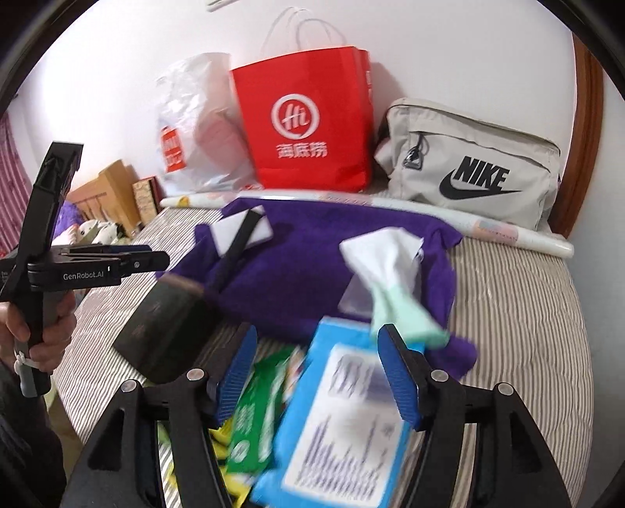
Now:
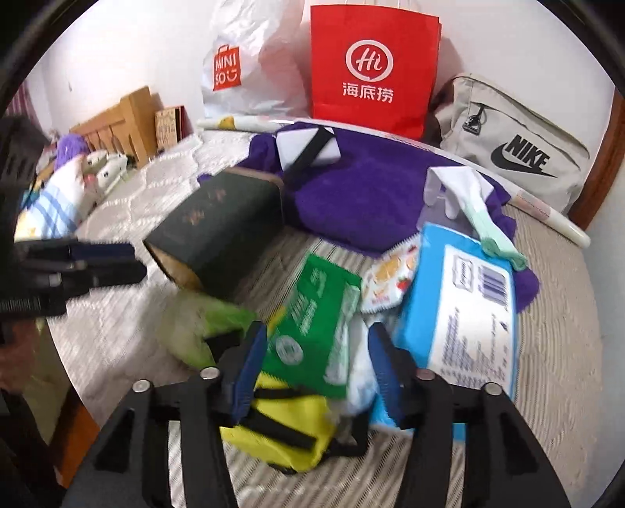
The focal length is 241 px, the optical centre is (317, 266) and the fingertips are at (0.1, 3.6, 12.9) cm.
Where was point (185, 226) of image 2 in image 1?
[135, 337]
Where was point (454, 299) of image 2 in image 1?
[326, 410]
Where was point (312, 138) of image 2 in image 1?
[241, 224]
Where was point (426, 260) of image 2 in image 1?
[309, 369]
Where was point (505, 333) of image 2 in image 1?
[387, 436]
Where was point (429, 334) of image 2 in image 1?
[292, 446]
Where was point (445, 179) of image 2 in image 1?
[355, 256]
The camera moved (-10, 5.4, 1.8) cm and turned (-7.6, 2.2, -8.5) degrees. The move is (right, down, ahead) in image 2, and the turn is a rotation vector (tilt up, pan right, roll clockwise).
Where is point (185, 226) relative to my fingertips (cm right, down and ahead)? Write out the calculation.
Match in image 1: (135, 337)
Lens distortion: too large to triangulate
Depth by eye ≈ 17.1 cm
Right of the camera ≈ -10.7 cm
Down from the camera ≈ -3.2 cm
From the fingertips = (right, down, depth) - fingertips = (-10.7, -3.2, 17.1) - (0.1, 3.6, 12.9) = (-10.8, -6.8, 4.2) cm
Is that point where the fingertips would close? no
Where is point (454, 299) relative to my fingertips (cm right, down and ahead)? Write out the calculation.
Match in image 1: (326, 410)
Lens distortion: too large to triangulate
Depth by eye ≈ 13.7 cm
Right of the camera ≈ 8.8 cm
Down from the camera ≈ 2.2 cm
From the fingertips = (right, down, depth) - fingertips = (8.8, 2.2, 13.7) - (0.1, 3.6, 12.9) = (8.7, -1.4, 0.8) cm
Is that point where the fingertips would close? no
